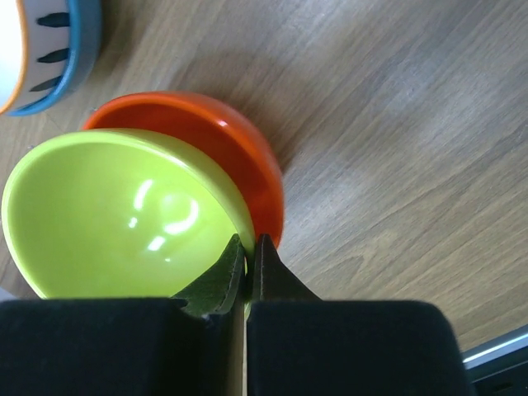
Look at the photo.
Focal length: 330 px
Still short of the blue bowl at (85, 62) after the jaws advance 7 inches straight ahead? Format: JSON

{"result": false}

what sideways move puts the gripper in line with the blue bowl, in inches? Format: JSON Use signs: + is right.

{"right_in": -3.4}

